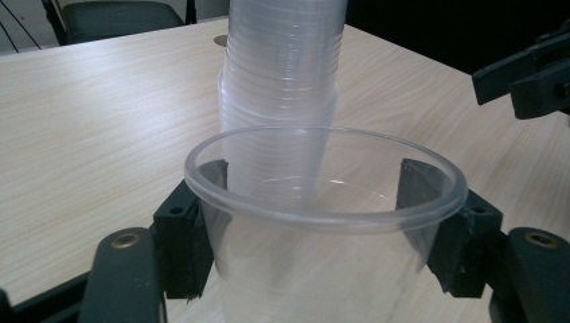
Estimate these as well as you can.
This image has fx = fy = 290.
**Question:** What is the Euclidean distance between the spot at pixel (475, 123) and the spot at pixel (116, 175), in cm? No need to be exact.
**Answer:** 39 cm

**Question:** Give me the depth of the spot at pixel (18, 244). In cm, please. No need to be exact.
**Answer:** 18 cm

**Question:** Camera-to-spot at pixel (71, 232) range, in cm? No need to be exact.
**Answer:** 19 cm

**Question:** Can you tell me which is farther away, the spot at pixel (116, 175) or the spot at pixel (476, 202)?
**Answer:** the spot at pixel (116, 175)

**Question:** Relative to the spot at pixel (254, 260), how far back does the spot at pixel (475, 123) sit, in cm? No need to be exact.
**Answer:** 28 cm

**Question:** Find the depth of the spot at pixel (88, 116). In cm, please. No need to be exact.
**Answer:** 27 cm

